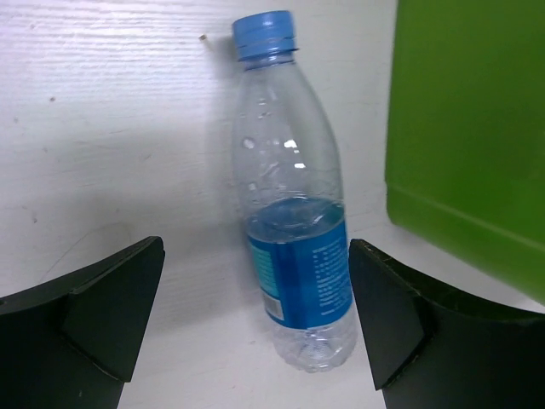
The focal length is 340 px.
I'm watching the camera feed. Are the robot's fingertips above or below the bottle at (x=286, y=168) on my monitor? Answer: In the picture, the robot's fingertips are below the bottle at (x=286, y=168).
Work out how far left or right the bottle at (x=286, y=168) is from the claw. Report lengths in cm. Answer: About 1.6 centimeters to the right.
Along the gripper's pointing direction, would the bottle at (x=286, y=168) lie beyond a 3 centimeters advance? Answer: yes
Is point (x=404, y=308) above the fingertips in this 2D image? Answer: No.
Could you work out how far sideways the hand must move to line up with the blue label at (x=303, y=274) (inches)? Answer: Looks like 1.1 inches to the right.
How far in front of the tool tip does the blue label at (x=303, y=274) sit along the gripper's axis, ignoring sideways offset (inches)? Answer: 0.5 inches in the pointing direction.
